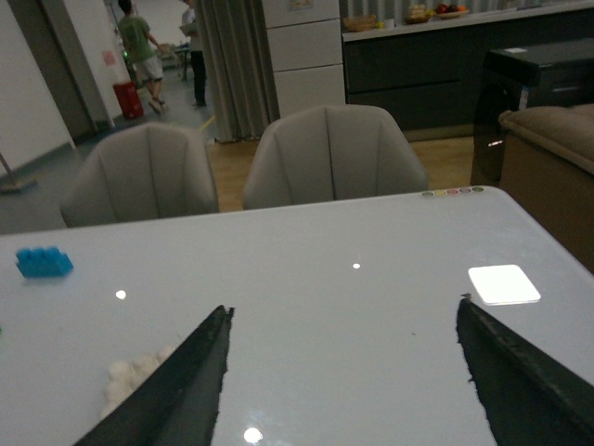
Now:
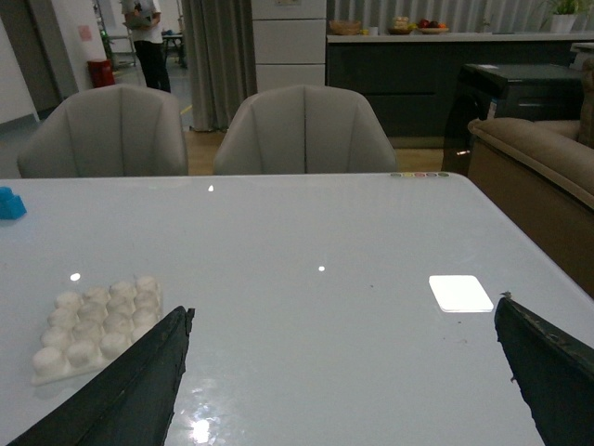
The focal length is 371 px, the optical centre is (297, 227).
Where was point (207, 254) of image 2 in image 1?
[245, 302]
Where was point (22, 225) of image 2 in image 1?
[71, 282]
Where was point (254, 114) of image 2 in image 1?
[278, 142]
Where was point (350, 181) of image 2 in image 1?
[380, 204]
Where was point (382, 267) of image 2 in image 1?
[422, 307]
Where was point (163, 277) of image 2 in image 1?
hidden
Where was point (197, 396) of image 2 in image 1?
out of view
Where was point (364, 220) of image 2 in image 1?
[398, 251]
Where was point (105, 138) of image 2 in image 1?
[137, 179]
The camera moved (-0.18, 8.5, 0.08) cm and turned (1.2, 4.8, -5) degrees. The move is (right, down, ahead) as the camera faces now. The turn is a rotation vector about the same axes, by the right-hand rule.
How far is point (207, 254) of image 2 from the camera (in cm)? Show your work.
In image 1: (245, 302)
Lens distortion: small
With the camera's turn undone = (245, 302) rotated by (-1.2, -4.8, 5) degrees = (206, 305)
Shift in y = 305 - 254 = 51 px
Pixels from centre = 305 - 227 = 78 px
Depth = (focal length × move down - pixels from centre × move ahead) / shift = (371 × 8.5 - 78 × 0.08) / 51 = (3153.5 - 6.24) / 51 = 3147.26 / 51 = 61.7 cm
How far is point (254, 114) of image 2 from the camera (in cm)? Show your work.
In image 1: (278, 142)
Lens distortion: small
With the camera's turn undone = (278, 142) rotated by (-1.2, -4.8, 5) degrees = (254, 147)
Shift in y = 147 - 114 = 33 px
Pixels from centre = 147 - 227 = -80 px
Depth = (focal length × move down - pixels from centre × move ahead) / shift = (371 × 8.5 - (-80) × 0.08) / 33 = (3153.5 - (-6.4)) / 33 = 3159.9 / 33 = 95.8 cm
